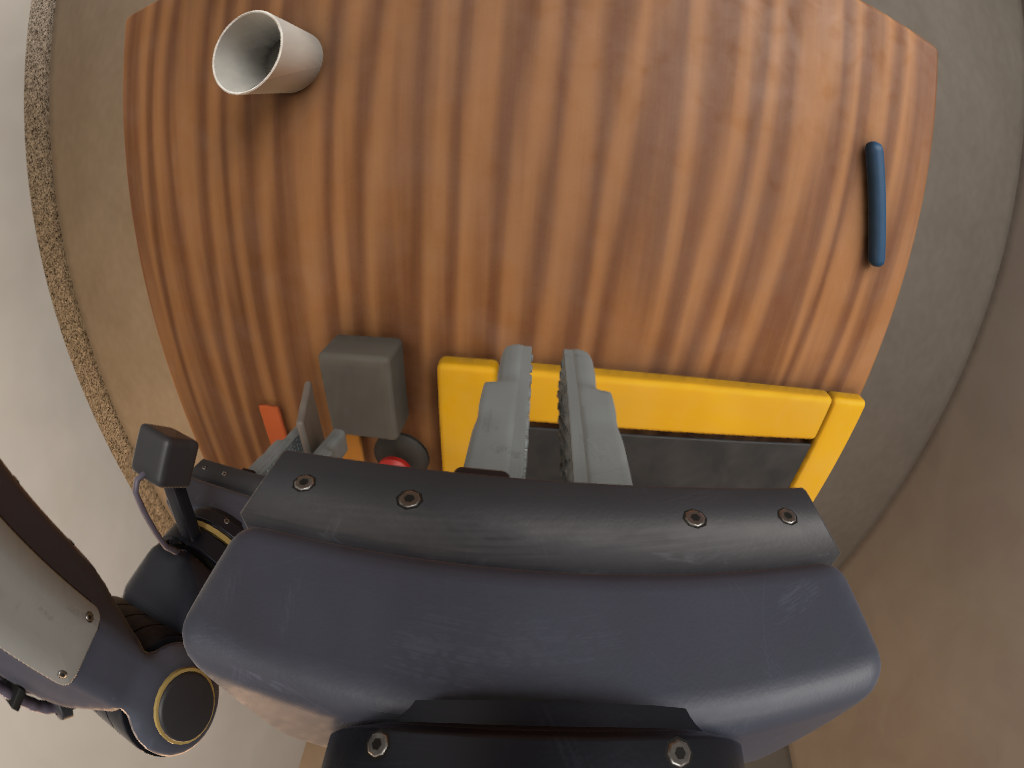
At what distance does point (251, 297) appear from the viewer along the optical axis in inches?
14.70

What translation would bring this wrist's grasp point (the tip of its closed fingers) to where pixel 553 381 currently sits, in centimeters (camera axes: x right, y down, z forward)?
(2.3, 0.3, 21.0)

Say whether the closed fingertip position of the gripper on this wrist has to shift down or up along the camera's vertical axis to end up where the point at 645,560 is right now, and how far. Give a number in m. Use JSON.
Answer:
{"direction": "down", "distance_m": 0.033}

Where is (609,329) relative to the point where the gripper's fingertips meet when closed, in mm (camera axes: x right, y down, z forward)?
(73, -42, 204)

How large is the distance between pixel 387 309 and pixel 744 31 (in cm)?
39.2

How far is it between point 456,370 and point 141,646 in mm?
313

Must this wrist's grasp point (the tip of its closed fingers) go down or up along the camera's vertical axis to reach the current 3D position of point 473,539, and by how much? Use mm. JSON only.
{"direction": "down", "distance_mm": 30}

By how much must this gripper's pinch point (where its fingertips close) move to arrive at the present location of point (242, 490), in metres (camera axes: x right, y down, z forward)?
(-0.180, 0.071, 0.062)

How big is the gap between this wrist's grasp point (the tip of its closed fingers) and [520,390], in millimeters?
36

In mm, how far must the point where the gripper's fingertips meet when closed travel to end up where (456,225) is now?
215

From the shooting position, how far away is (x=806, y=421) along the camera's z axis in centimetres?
37.5

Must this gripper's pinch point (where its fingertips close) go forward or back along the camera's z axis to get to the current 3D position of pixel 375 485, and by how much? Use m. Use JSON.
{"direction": "back", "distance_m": 0.090}

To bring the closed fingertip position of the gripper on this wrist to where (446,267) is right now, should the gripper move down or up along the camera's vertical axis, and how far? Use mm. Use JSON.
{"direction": "up", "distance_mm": 93}

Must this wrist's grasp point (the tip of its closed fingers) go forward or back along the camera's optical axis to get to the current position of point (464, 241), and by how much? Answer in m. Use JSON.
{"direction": "forward", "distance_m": 0.173}

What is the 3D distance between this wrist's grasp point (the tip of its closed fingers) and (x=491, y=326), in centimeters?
21.8

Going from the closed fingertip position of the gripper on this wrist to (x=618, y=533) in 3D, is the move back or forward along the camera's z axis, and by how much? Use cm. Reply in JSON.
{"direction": "back", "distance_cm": 9.7}

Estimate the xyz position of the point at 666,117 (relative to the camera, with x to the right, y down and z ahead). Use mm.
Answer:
(118, -204, 271)

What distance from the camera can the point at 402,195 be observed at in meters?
0.319

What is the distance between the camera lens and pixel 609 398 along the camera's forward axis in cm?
12.8

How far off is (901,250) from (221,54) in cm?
62.2
